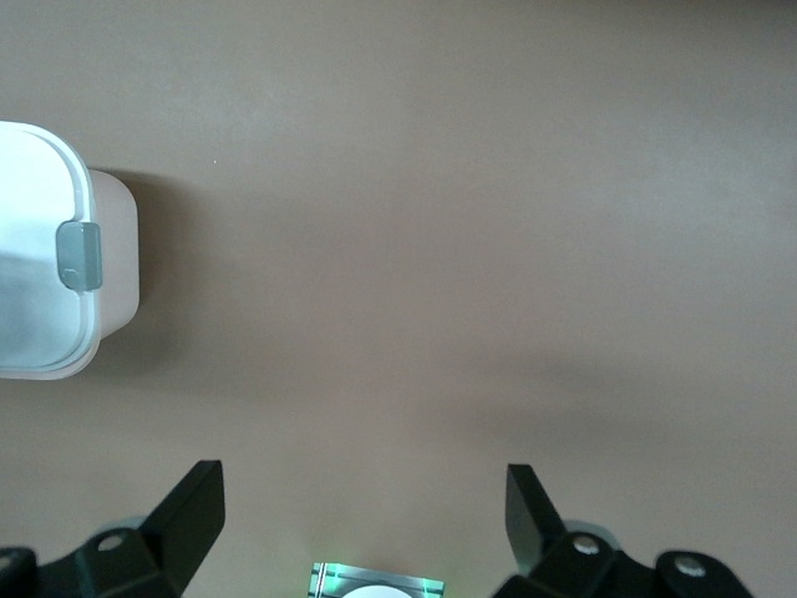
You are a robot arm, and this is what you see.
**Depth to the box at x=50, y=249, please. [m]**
0.446 meters

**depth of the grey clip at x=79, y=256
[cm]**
44.8 centimeters

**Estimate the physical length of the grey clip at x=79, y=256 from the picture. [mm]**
67 millimeters

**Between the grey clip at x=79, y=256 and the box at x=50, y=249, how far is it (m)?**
0.026 meters

